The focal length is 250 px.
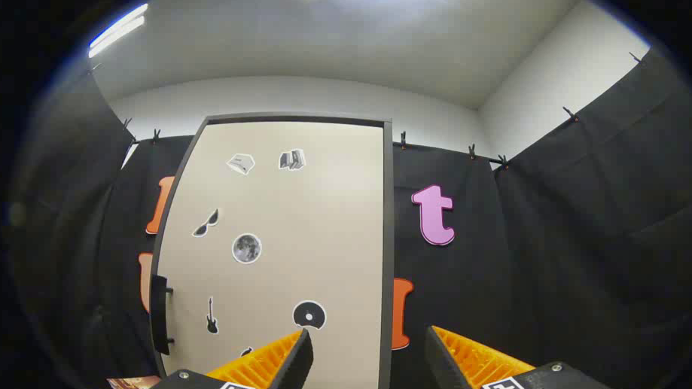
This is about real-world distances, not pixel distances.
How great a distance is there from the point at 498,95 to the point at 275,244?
7.715 feet

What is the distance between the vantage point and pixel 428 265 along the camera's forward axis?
85.1 cm

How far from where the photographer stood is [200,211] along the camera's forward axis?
35.2cm

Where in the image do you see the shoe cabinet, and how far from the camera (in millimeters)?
(281, 281), 306 millimeters

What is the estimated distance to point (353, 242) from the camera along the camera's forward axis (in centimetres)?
33.6

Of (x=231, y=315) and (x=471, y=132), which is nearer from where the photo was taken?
(x=231, y=315)

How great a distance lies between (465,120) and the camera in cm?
203.9

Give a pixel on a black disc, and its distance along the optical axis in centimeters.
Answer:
[309, 316], 28.2 centimeters

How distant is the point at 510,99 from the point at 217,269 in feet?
7.55

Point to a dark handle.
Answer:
(160, 316)

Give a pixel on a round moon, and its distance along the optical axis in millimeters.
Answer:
[247, 248], 327 millimeters

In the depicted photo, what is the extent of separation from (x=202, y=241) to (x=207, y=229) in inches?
0.84

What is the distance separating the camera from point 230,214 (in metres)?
0.35

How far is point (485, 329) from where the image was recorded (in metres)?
0.73

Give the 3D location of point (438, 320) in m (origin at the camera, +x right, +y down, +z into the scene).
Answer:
(0.336, 0.525, 0.745)

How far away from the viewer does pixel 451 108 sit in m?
2.09

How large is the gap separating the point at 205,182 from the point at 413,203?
2.599 ft

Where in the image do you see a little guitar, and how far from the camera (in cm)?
(210, 317), 27.1 cm

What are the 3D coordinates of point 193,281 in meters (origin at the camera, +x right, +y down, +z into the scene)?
(-0.232, 0.135, 0.296)

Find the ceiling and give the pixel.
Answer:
(333, 32)

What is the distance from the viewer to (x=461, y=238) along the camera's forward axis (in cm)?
92.4

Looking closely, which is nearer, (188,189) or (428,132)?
(188,189)

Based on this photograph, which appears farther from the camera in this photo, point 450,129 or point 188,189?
point 450,129
